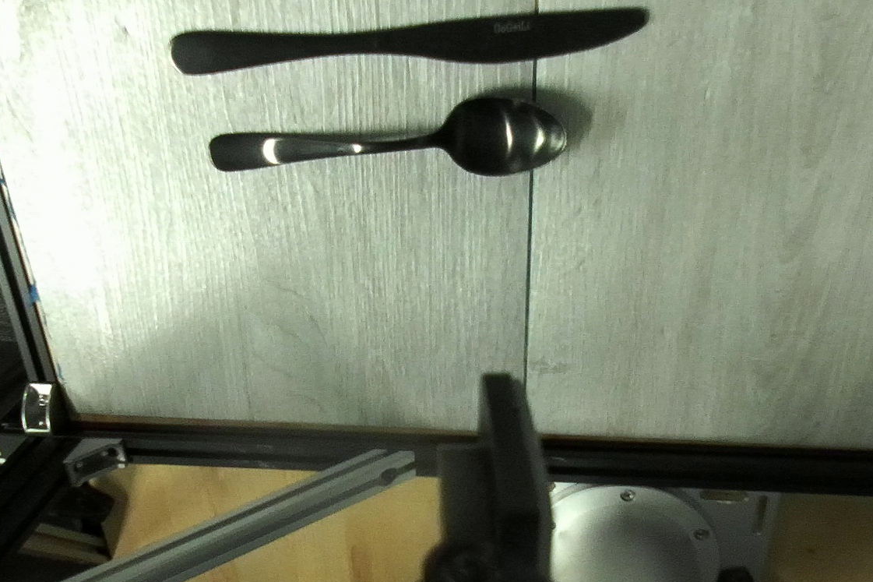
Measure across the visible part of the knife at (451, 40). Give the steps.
Physical span: about 23.7 cm
Endpoints: (172, 56), (635, 31)
Span in the image = sqrt((635 - 172)^2 + (56 - 31)^2) = 464 px
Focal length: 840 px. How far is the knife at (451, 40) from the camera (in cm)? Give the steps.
Distance from the camera = focal length * physical span / span in the image = 840 * 23.7 / 464 = 42.9 cm
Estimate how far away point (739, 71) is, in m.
0.409
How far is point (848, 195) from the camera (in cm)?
43.2
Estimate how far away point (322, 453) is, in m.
0.545
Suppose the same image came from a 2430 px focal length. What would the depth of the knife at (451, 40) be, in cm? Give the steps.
Distance from the camera = focal length * physical span / span in the image = 2430 * 23.7 / 464 = 124.1 cm
